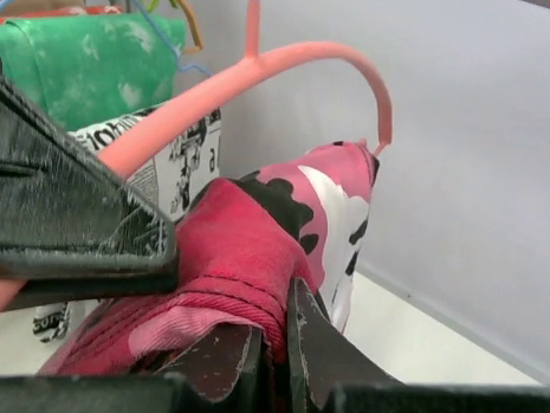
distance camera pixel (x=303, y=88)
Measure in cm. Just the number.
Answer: 68
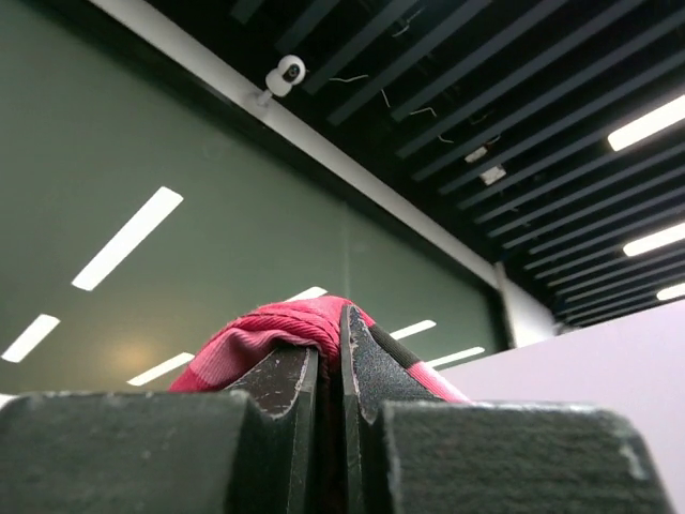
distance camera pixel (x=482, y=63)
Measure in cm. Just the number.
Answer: 203
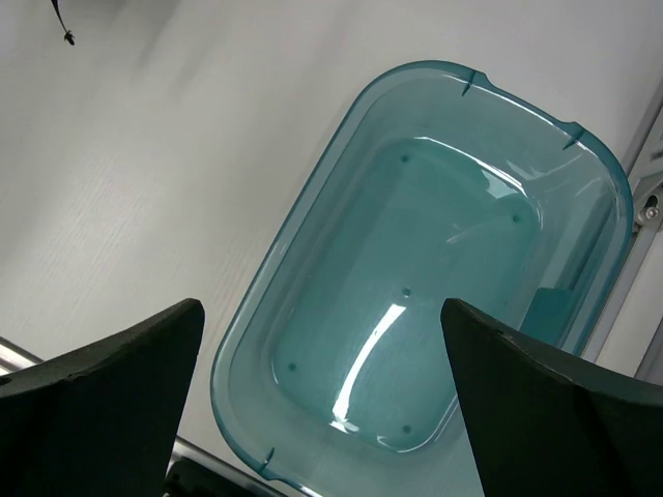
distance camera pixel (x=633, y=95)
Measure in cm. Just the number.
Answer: 41
